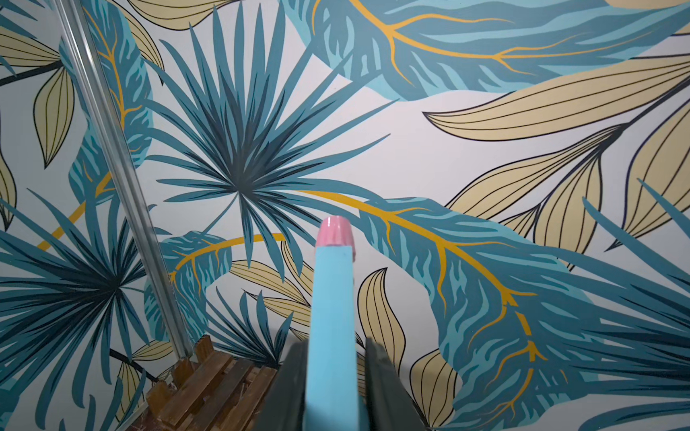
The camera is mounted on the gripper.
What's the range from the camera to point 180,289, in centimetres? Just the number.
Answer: 69.8
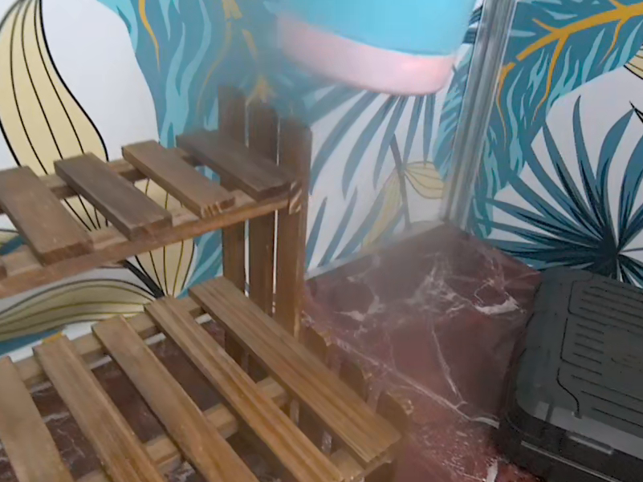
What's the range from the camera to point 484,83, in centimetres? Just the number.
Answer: 87.8
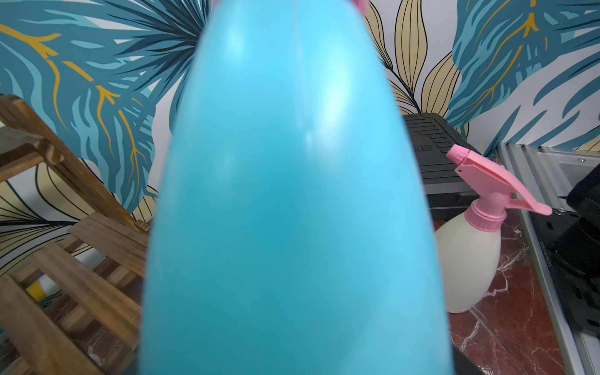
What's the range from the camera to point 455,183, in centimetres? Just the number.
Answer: 35.2
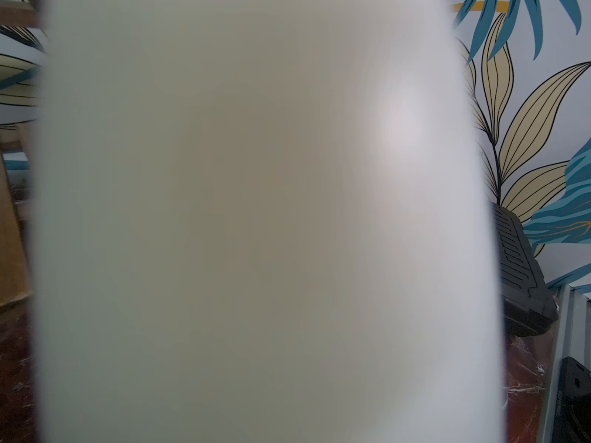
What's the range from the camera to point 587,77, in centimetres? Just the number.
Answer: 43.0
